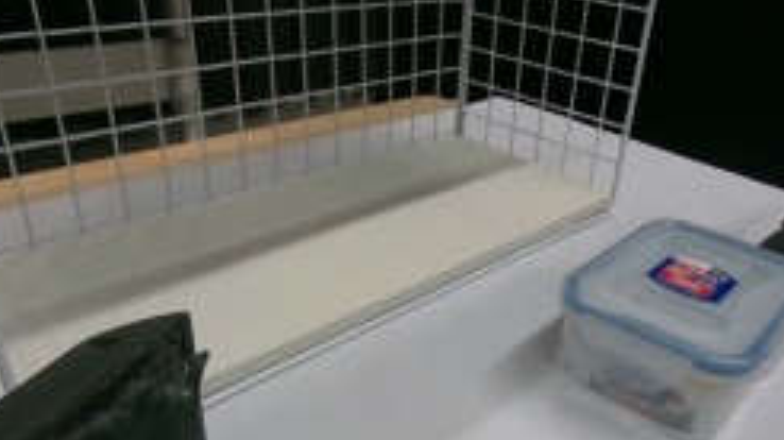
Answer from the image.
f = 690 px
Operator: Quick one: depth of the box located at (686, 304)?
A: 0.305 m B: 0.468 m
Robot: A
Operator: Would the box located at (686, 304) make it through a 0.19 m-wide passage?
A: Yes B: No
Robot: A
